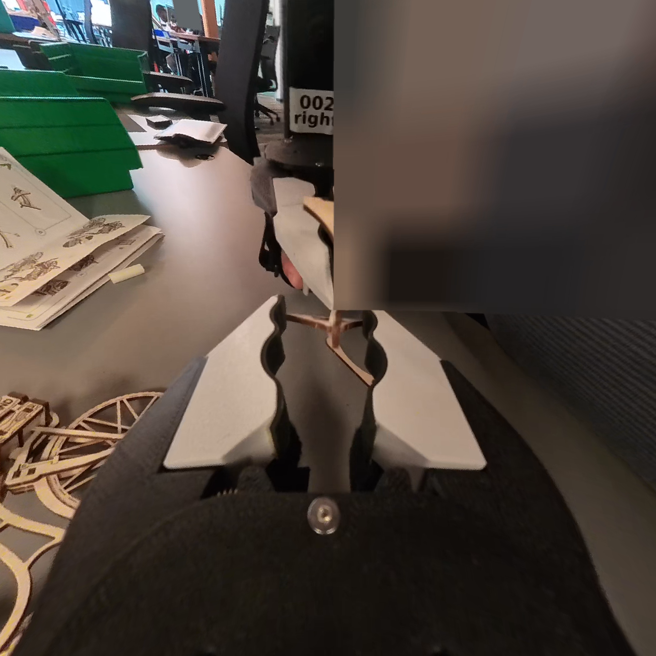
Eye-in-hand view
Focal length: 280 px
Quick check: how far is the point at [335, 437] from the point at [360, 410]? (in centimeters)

approx. 3 cm

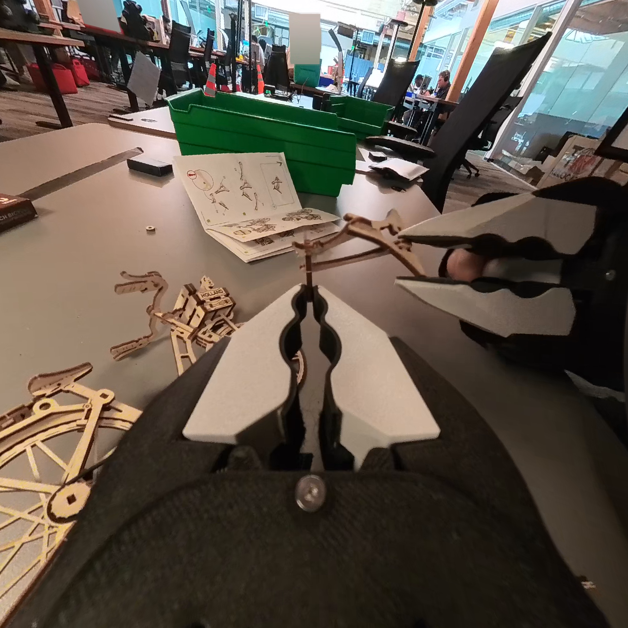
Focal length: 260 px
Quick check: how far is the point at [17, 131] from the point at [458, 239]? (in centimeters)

approx. 391 cm

